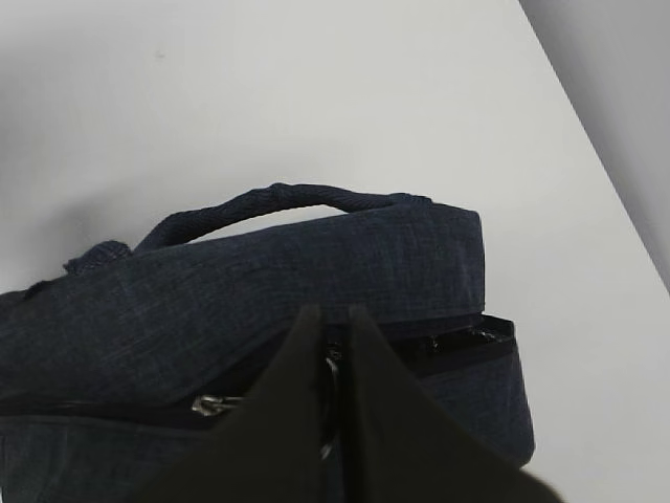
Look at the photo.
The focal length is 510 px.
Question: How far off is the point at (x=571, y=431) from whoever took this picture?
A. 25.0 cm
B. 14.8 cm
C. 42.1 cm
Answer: C

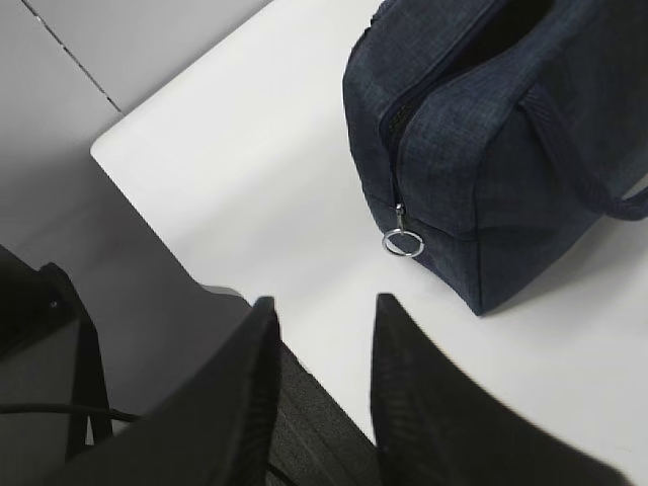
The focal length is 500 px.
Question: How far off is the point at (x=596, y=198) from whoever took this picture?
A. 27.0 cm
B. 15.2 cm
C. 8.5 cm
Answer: A

